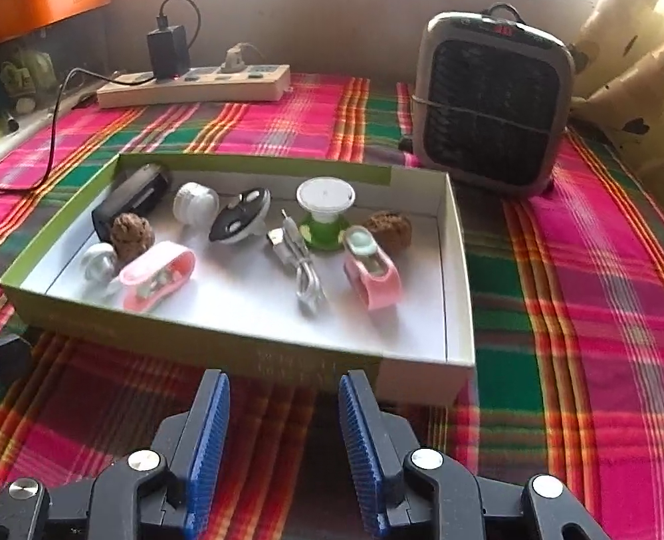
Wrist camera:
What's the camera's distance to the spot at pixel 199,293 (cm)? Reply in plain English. Roughly 22 centimetres.
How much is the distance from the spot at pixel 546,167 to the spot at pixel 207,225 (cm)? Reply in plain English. Around 25 centimetres.
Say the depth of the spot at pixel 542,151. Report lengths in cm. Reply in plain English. Maybe 26 centimetres.
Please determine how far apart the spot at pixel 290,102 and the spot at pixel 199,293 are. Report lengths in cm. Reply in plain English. approx 31 centimetres
